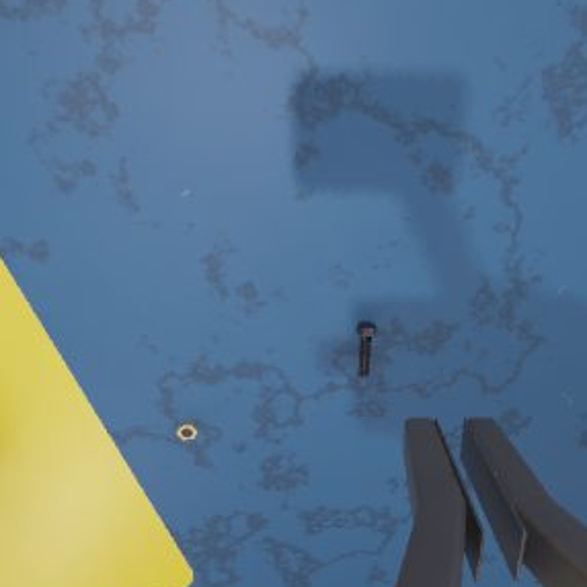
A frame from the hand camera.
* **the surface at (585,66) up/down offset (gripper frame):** up 4.2 in
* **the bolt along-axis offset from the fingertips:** 4.4 in
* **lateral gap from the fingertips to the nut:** left 4.2 in
